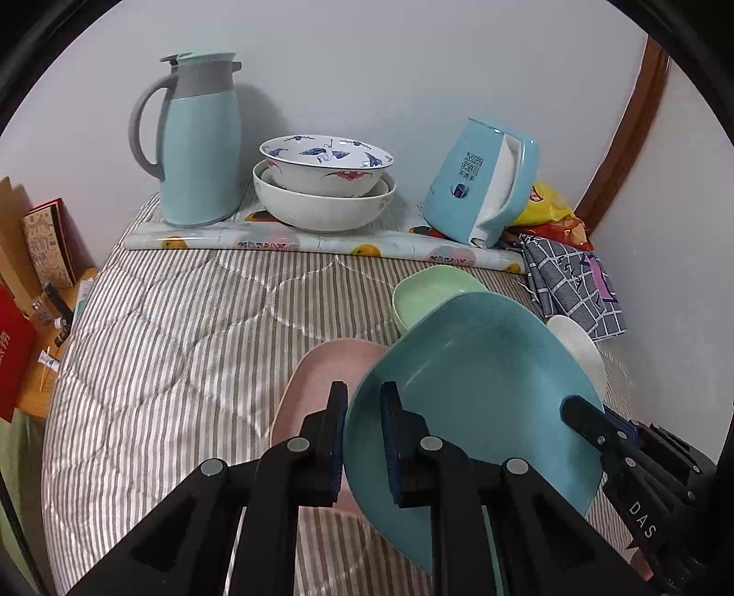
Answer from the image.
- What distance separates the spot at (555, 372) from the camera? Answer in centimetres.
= 14.2
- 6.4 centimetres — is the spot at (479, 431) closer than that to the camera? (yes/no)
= No.
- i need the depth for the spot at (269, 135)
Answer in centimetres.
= 36.8
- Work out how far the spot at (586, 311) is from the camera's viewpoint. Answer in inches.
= 12.6
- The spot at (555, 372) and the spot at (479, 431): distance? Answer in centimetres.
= 6.3
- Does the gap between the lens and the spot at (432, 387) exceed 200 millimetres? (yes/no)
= No.
